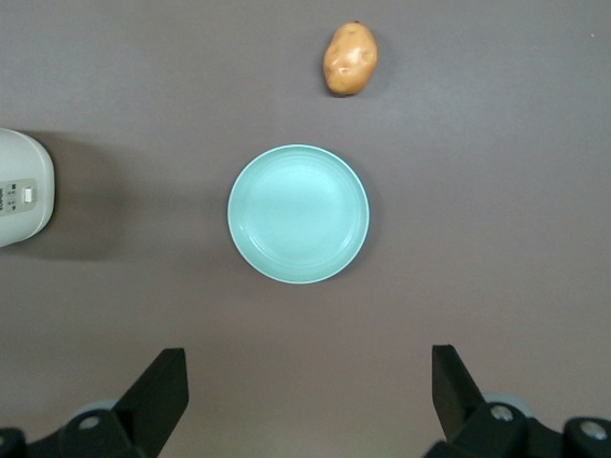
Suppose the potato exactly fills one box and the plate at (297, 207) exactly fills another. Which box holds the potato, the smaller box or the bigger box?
the smaller box

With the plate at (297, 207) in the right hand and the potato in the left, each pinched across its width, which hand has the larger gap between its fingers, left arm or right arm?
right arm

